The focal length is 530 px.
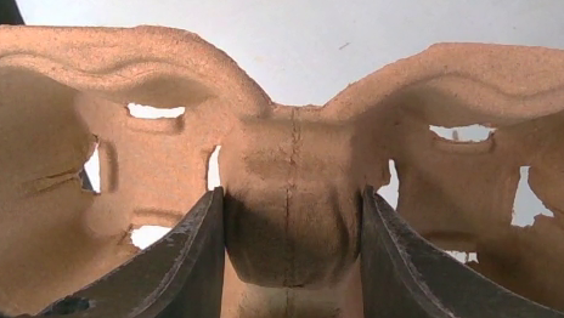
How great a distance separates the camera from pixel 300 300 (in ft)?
0.490

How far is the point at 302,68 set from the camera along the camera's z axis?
0.439 m

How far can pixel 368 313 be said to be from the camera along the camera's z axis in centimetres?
12.3

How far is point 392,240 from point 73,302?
0.192 feet

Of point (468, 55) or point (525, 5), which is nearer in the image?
point (468, 55)

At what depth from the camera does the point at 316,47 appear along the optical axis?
0.442 metres

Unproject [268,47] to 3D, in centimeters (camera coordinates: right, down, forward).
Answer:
(-1.1, -9.5, 44.4)

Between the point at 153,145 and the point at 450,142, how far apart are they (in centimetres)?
9.7

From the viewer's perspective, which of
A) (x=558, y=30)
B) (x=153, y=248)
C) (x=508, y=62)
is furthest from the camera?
(x=558, y=30)

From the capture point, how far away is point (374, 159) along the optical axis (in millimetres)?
152

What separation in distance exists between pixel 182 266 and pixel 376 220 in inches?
1.85

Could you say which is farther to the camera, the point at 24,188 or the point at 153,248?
the point at 24,188

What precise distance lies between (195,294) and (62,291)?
0.108 m

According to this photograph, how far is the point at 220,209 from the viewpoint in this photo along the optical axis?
5.16 inches

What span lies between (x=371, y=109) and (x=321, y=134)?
1.4cm

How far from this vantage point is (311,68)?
43.8 cm

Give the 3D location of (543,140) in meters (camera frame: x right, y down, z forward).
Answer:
(0.080, -0.006, 0.157)

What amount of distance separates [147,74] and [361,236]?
0.069m

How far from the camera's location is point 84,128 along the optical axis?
0.180 metres

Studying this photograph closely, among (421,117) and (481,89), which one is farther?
(421,117)

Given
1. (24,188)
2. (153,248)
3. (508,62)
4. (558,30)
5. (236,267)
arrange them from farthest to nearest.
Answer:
(558,30) → (24,188) → (236,267) → (508,62) → (153,248)

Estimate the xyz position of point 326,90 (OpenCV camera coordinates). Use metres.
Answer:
(0.037, -0.057, 0.434)

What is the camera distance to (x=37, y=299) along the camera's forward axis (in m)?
0.174
